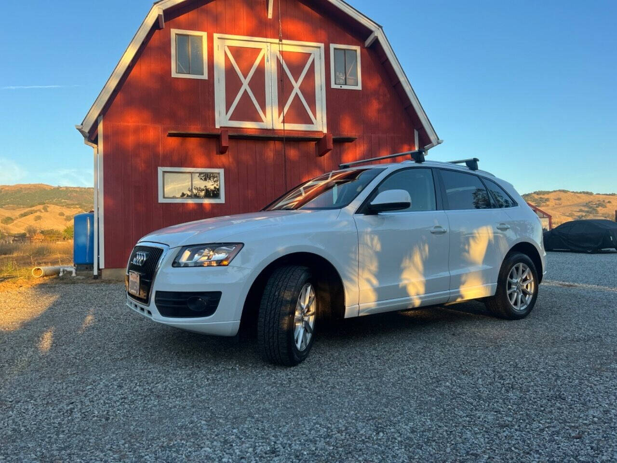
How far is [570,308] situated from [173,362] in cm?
500

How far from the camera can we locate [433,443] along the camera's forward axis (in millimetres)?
2297

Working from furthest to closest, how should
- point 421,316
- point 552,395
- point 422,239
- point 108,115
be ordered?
point 108,115, point 421,316, point 422,239, point 552,395

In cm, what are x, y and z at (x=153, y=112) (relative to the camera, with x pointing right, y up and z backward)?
(-351, 270, -1005)

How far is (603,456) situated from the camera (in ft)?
7.06

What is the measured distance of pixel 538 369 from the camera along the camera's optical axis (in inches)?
133

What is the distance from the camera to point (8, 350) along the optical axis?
4.16 meters

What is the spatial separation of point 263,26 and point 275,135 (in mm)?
2700

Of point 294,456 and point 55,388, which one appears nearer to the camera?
point 294,456

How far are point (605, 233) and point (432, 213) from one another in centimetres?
1603

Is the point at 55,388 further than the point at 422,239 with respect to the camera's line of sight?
No

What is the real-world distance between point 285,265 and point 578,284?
272 inches

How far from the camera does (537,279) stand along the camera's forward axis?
5.31 m

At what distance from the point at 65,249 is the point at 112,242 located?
12753 mm

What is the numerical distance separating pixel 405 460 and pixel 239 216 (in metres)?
2.58

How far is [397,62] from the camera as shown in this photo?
11094mm

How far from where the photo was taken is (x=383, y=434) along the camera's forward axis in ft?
7.88

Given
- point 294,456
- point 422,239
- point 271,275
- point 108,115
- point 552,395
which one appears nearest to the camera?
point 294,456

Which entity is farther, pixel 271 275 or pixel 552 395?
pixel 271 275

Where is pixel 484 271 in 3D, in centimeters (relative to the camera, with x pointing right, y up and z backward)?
(188, -43, -476)

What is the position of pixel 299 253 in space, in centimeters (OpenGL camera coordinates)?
(-7, -18, -360)

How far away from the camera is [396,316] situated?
5.38m

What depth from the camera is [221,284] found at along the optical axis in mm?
3256
